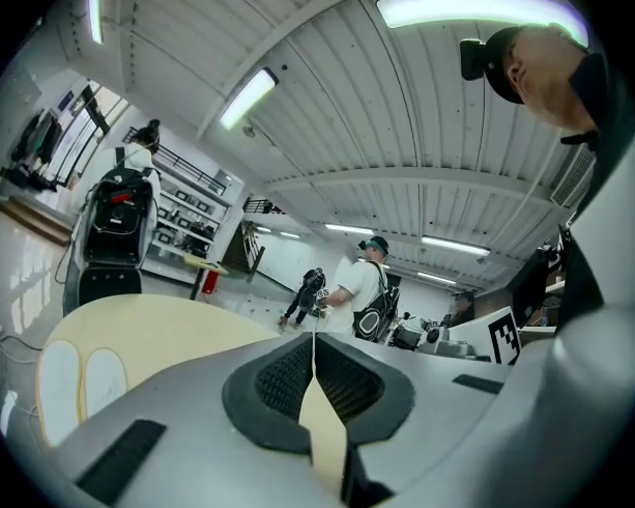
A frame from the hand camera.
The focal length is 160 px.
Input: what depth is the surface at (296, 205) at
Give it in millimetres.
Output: Roughly 4816 millimetres
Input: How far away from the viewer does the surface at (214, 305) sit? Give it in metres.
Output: Roughly 2.662 metres
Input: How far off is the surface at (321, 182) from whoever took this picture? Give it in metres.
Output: Roughly 2.829 metres
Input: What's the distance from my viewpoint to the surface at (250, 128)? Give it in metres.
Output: Roughly 1.789 metres
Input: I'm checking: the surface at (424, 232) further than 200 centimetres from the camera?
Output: Yes
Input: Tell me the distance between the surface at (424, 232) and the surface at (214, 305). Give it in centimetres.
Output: Roughly 473.9 centimetres
